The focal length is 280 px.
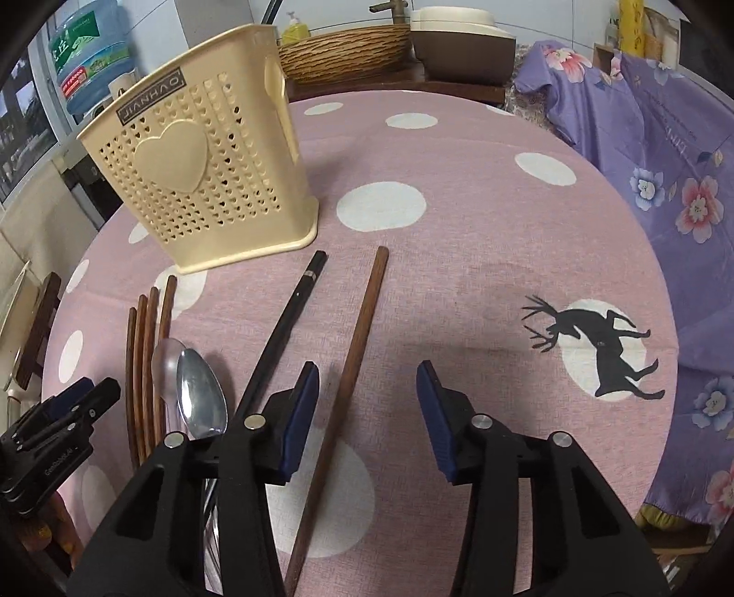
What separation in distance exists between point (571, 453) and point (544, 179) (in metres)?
0.244

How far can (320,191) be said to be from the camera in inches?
9.06

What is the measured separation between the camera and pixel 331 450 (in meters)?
0.111

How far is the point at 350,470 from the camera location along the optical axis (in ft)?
0.343

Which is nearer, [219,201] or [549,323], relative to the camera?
[549,323]

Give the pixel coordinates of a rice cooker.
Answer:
[464,41]

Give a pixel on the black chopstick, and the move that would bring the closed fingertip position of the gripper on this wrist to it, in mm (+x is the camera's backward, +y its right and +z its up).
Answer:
[288,321], offset (-19, -44, 23)

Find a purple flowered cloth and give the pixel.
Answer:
(664,193)

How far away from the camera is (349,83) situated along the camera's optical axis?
0.518m

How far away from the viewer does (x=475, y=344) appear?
131 mm

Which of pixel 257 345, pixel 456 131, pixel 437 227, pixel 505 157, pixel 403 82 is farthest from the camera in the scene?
pixel 403 82

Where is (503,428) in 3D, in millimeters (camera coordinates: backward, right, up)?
(-67, 38, -37)

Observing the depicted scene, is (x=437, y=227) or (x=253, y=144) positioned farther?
(x=437, y=227)

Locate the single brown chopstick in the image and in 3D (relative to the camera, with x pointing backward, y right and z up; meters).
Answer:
(353, 367), at (-0.133, -0.007, -0.034)

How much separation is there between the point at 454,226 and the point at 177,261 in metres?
0.214

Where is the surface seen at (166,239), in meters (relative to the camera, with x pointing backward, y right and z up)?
(-0.170, -0.152, 0.043)

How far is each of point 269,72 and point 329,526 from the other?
0.215 meters

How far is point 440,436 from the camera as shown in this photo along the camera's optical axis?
0.074 metres

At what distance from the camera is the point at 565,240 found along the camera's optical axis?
163 millimetres

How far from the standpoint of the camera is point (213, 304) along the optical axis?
17.2 centimetres

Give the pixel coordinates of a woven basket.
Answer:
(344, 50)

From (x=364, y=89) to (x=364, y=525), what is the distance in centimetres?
68.6
